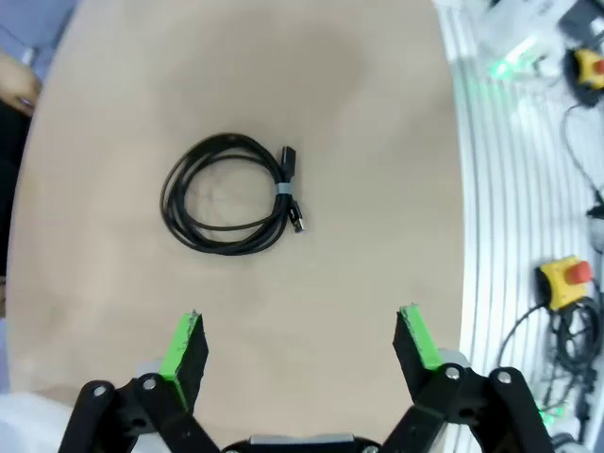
Nearer to camera: the spot at (541, 201), or the spot at (256, 251)?
The spot at (256, 251).
How far is the table @ (377, 113) from where the picture was taken?
38.6 cm.
Which lies at a shorter distance from the camera: the spot at (106, 198) or the spot at (534, 185)?
The spot at (106, 198).
Of the spot at (544, 271) and the spot at (388, 118), which sits deeper in the scene?
The spot at (544, 271).
what depth is the spot at (75, 276) at
35.0 cm.
Between the table @ (377, 113) and the spot at (534, 185), what's the distance?
38.2 cm.
